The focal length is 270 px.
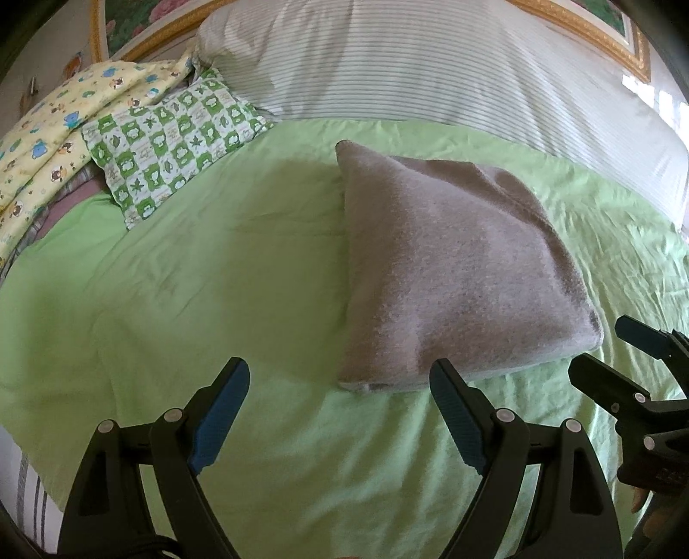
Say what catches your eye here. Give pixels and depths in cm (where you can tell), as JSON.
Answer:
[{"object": "yellow printed blanket", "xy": [51, 128]}, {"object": "green bed sheet", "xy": [215, 280], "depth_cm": 27.0}, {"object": "folded grey fleecy cloth", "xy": [448, 275], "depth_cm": 17.9}, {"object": "large striped pillow", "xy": [430, 64]}, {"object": "green checked small pillow", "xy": [172, 137], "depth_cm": 36.4}]

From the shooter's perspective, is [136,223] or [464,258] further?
[136,223]

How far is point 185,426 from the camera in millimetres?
63

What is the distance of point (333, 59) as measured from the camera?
38.2 cm

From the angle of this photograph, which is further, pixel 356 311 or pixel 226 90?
pixel 226 90

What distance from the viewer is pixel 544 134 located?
0.372 m

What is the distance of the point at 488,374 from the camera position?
16.7 centimetres

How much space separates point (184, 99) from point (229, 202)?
285mm

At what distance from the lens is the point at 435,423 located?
16.6cm

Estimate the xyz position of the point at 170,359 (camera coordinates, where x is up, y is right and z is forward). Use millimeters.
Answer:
(-67, -159, 208)

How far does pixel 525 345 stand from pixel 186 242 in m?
0.391

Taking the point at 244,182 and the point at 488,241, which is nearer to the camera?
the point at 488,241

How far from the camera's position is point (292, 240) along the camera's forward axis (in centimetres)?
29.8

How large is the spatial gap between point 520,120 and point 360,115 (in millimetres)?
344

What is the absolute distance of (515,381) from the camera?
0.182m

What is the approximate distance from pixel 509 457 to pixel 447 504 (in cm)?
11.8

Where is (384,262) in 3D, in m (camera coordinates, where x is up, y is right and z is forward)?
(0.018, 0.031, 0.187)

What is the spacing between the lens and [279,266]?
0.903 feet
